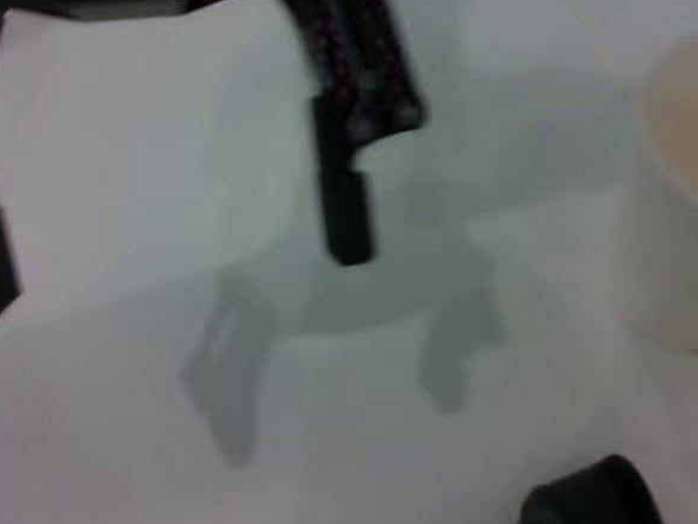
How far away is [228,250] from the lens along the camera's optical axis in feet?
0.910

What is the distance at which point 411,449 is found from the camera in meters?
0.242

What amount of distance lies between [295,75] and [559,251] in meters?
0.135

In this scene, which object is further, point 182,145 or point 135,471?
point 182,145

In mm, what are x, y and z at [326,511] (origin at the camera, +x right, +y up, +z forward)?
(-7, -80, 234)

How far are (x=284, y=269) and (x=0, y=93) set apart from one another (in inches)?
6.00

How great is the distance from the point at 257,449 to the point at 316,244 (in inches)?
3.12

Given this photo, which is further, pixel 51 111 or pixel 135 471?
pixel 51 111

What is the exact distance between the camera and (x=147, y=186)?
292 mm

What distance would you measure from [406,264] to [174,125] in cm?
11.6

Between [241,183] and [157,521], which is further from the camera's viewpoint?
[241,183]

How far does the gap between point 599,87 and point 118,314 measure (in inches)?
8.52

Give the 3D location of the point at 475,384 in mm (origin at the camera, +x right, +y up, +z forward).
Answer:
(44, -43, 251)

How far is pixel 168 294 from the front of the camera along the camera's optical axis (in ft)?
0.886

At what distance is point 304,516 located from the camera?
234 millimetres

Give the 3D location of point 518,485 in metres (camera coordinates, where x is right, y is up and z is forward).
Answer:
(0.055, -0.073, 0.236)

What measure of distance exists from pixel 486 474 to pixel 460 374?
0.034 meters

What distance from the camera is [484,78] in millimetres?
311

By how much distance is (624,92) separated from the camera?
305 mm

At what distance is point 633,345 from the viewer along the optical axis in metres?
0.255

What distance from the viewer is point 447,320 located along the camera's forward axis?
262mm
